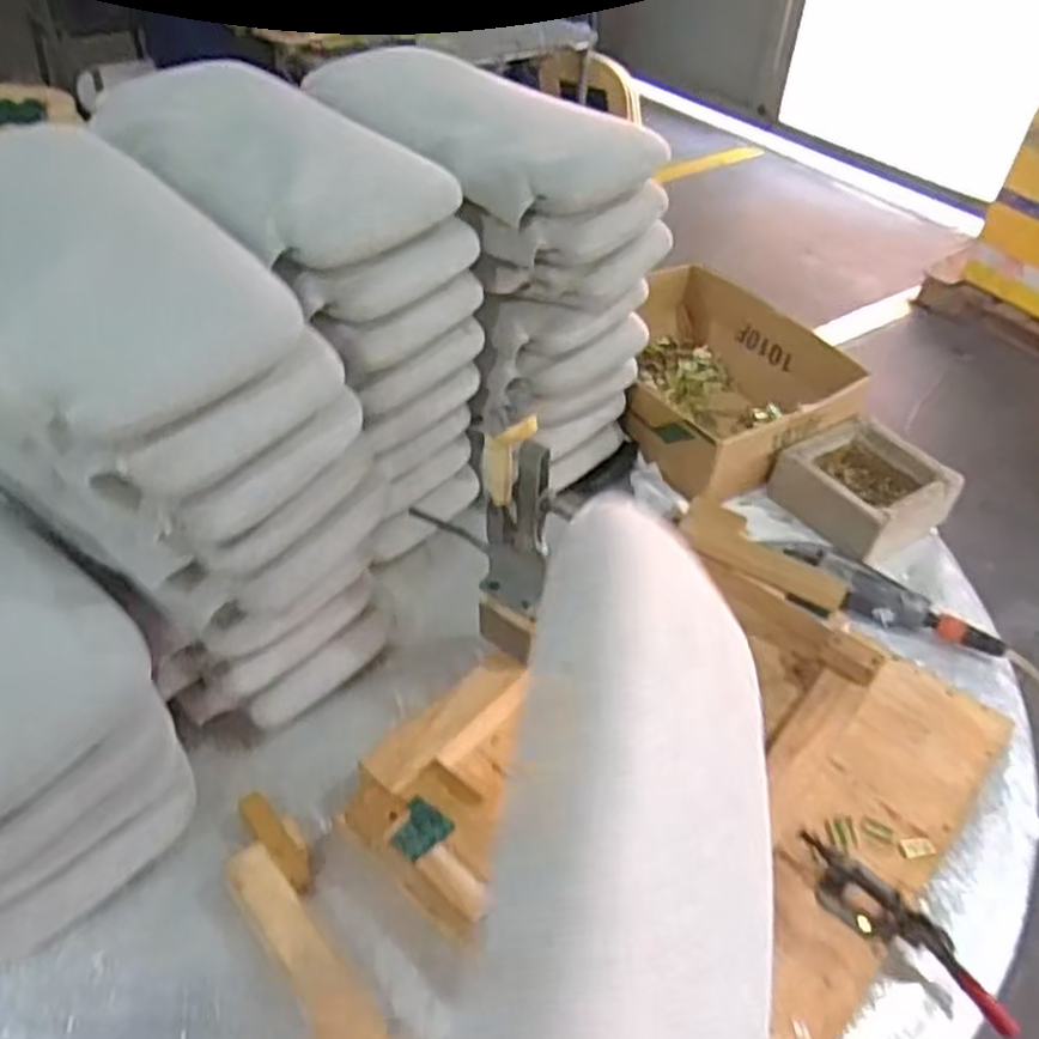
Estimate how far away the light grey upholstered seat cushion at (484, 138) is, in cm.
99.1
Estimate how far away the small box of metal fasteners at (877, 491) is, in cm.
112.2
